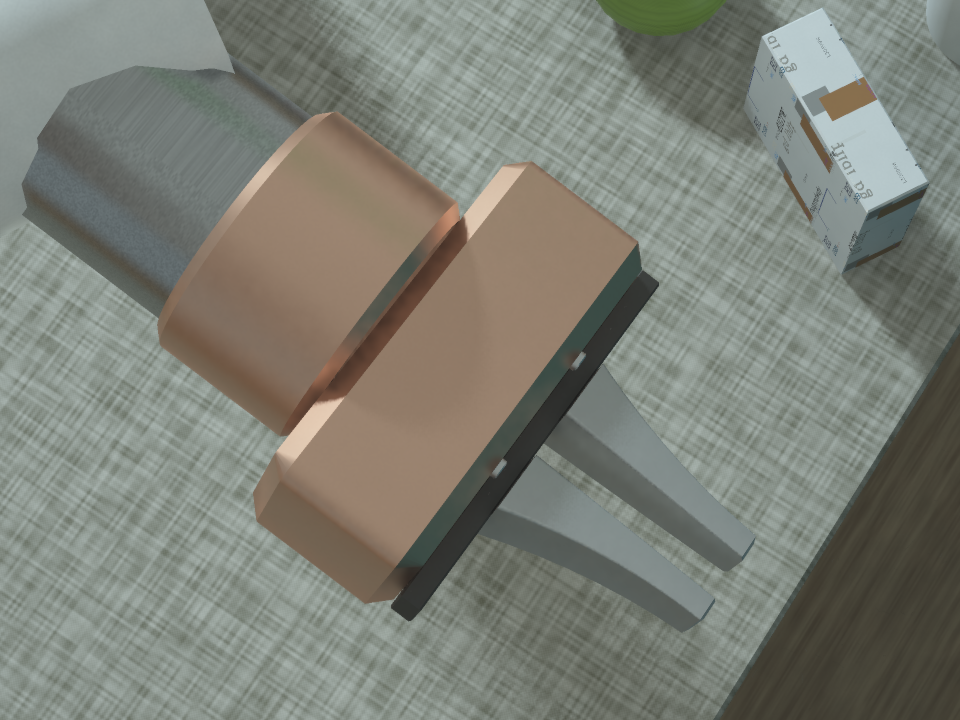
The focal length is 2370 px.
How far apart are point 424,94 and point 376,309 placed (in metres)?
0.47

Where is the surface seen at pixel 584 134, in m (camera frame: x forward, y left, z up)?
(0.988, -0.044, 0.094)

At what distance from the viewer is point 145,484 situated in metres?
0.94

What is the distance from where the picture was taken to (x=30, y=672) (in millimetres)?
922

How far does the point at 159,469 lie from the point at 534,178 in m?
0.41

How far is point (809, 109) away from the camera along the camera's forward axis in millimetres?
913

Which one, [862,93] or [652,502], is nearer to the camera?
[652,502]

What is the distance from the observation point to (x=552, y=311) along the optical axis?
0.56 meters

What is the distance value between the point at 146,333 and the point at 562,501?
1.450ft

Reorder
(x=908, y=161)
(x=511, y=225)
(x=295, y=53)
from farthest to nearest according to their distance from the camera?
(x=295, y=53)
(x=908, y=161)
(x=511, y=225)

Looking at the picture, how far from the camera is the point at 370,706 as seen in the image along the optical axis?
917 millimetres

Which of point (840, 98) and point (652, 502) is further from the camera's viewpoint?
point (840, 98)

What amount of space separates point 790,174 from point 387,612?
24.3 cm

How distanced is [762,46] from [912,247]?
11.1 centimetres

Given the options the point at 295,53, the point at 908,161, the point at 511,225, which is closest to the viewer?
the point at 511,225

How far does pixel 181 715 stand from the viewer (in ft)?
3.01

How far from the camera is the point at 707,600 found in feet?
1.82

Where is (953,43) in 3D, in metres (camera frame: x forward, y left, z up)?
(0.981, -0.196, 0.131)

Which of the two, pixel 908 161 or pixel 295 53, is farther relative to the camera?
pixel 295 53

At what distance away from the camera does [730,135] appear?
3.239 ft

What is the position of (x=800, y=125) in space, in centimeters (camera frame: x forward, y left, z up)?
(92.8, -12.5, 9.2)

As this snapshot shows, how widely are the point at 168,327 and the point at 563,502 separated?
3.93 inches

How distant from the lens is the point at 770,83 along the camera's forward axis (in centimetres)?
93.9
